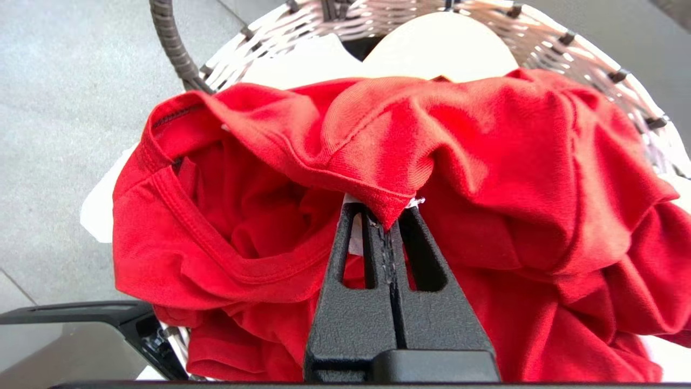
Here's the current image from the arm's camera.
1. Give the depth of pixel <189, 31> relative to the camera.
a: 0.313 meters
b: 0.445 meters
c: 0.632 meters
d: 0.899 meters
c
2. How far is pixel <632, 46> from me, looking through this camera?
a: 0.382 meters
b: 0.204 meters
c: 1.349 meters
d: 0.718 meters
a
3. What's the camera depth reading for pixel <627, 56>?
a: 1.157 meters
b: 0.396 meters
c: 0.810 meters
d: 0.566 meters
b
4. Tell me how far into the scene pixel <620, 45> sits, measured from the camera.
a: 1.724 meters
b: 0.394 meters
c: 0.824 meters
b
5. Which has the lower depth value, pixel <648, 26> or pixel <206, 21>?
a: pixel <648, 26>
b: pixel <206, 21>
a
